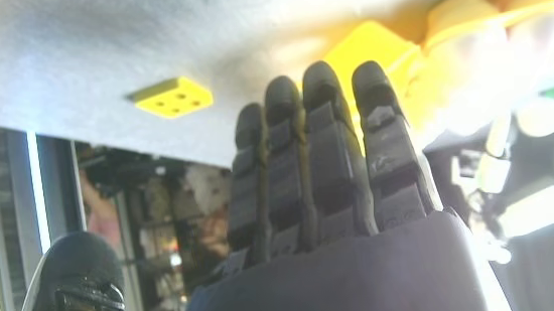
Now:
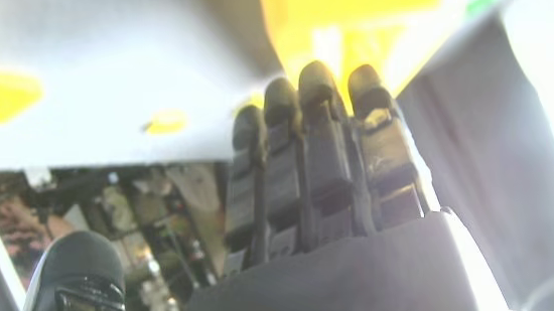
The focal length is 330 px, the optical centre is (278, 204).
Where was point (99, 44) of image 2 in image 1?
[271, 71]
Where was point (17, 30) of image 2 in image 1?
[230, 52]
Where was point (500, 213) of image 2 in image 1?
[537, 290]
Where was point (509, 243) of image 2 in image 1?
out of view
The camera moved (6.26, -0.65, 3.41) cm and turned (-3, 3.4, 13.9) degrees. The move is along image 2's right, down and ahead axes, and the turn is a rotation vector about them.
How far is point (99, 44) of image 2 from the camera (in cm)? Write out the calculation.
In image 1: (271, 71)
Lens distortion: small
Corrected for the turn = (271, 71) rotated by (3, -3.4, -13.9) degrees = (216, 58)
Disparity in x = 216 - 99 = 117 px
Pixels from centre = 216 - 278 = -62 px
Depth = (focal length × move right - pixels from centre × move ahead) / disparity = (330 × 6.26 - (-62) × 3.41) / 117 = (2065.8 - (-211.42)) / 117 = 2277.22 / 117 = 19.5 cm
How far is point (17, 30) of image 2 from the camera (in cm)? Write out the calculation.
In image 1: (230, 52)
Lens distortion: small
Corrected for the turn = (230, 52) rotated by (3, -3.4, -13.9) degrees = (170, 48)
Disparity in x = 170 - 17 = 153 px
Pixels from centre = 170 - 278 = -108 px
Depth = (focal length × move right - pixels from centre × move ahead) / disparity = (330 × 6.26 - (-108) × 3.41) / 153 = (2065.8 - (-368.28)) / 153 = 2434.08 / 153 = 15.9 cm
